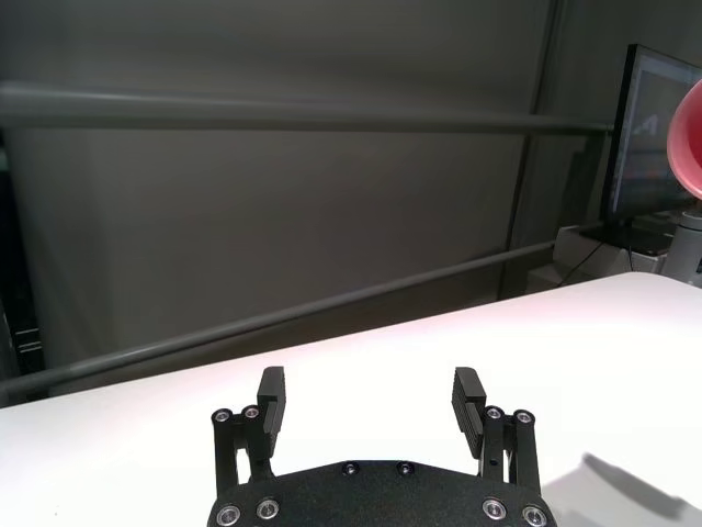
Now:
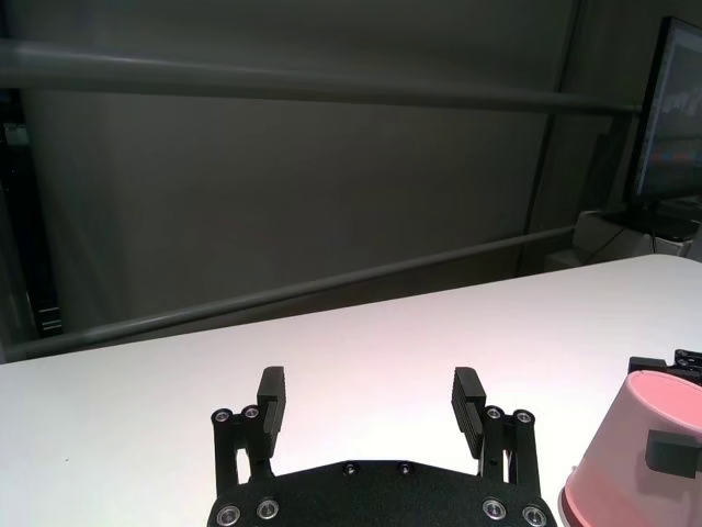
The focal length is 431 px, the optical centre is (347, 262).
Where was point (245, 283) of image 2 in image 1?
[232, 309]
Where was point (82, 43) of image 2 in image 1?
[66, 76]
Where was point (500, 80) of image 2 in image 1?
[478, 103]
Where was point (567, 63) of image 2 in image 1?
[541, 85]
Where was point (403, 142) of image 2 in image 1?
[386, 164]
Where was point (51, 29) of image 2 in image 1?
[34, 63]
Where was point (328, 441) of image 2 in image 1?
hidden
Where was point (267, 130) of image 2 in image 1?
[252, 157]
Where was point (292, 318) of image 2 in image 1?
[283, 350]
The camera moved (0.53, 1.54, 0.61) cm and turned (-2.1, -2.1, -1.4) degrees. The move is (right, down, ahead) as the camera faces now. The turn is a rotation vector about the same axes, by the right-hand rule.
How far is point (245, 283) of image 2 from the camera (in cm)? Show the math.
Match in image 1: (232, 309)
Lens distortion: small
With the camera's turn undone = (232, 309) rotated by (2.1, 2.1, 1.4) degrees = (248, 290)
Shift in y = 290 - 283 = 7 px, too small to triangulate
Estimated depth ~ 93.8 cm
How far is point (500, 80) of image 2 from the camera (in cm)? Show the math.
Match in image 1: (478, 103)
Lens distortion: small
With the camera's turn undone = (478, 103) rotated by (2.1, 2.1, 1.4) degrees = (502, 86)
Shift in y = 86 - 80 = 6 px, too small to triangulate
Estimated depth ~ 117.5 cm
